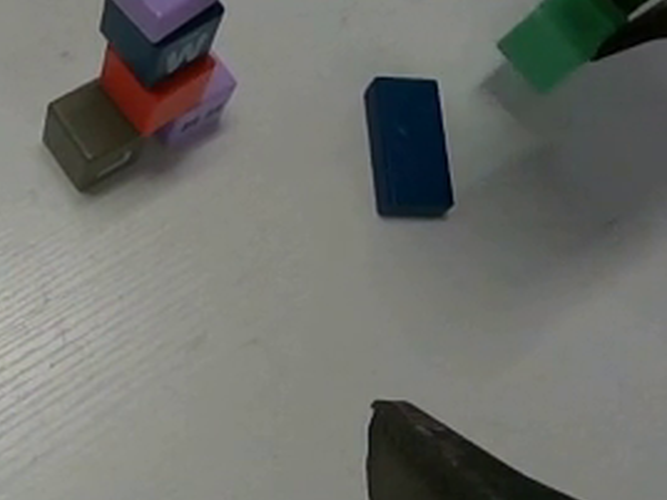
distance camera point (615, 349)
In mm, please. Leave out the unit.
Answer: 449
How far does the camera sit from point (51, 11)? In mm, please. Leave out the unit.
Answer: 411
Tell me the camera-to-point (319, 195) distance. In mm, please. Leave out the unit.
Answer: 425
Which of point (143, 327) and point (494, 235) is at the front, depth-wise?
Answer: point (143, 327)
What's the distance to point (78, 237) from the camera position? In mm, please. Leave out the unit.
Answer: 380
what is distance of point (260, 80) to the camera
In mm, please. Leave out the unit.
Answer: 435
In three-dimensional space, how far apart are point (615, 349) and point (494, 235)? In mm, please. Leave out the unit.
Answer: 71
